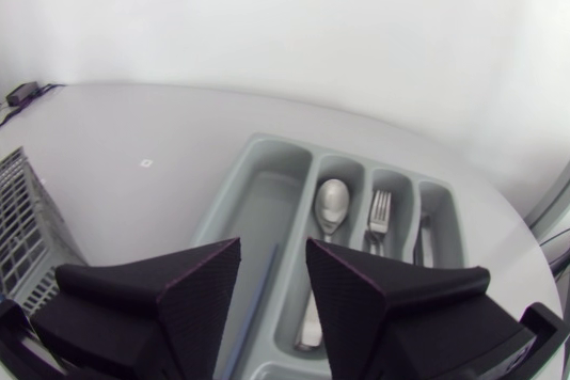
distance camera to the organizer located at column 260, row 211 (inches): 11
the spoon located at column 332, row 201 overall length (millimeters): 67
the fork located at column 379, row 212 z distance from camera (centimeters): 29
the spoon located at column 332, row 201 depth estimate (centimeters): 28
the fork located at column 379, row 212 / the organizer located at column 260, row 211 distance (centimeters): 15
